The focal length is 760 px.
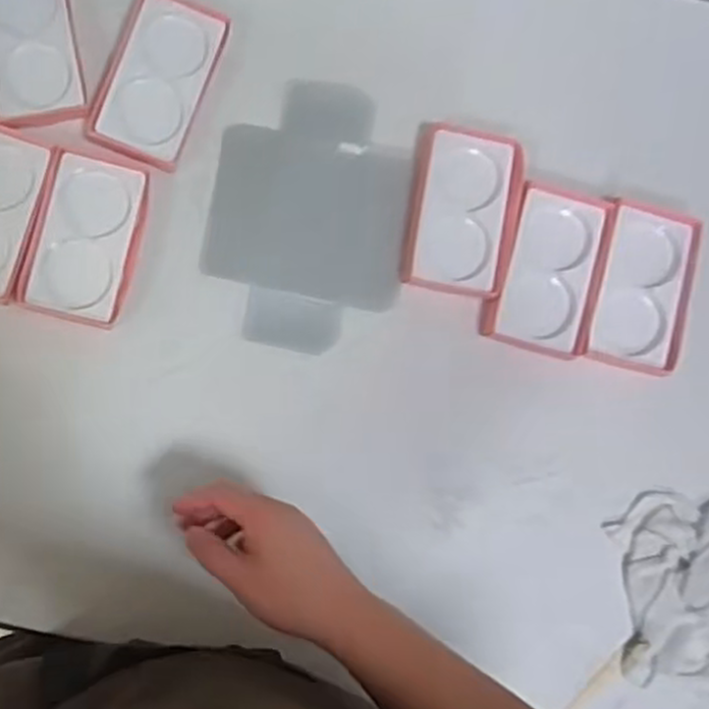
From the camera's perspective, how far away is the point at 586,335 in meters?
0.741

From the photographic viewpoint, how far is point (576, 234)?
29.83 inches

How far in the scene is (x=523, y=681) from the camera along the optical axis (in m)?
0.689

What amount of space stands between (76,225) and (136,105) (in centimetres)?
11.9

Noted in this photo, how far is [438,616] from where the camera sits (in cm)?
68.5

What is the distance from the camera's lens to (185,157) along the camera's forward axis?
667mm

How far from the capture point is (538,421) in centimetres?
72.7

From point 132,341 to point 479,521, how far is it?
0.348 meters

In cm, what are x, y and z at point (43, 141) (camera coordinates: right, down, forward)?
(-26.6, -18.2, 62.2)

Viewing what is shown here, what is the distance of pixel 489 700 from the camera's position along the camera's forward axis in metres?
0.467

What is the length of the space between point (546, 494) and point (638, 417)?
0.403 ft

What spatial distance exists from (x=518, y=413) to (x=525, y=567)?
135 mm

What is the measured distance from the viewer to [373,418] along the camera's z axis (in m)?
0.698

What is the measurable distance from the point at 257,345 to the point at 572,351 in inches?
10.99

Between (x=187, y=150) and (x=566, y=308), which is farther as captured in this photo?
(x=566, y=308)

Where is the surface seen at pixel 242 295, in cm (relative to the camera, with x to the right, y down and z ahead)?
(-10.4, -5.1, 67.7)

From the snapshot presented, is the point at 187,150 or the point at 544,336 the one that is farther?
the point at 544,336

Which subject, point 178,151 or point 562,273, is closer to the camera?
point 178,151

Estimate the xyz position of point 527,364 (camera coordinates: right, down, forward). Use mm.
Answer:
(145, 13, 732)

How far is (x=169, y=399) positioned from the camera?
0.670 meters

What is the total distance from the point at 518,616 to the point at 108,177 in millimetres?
520
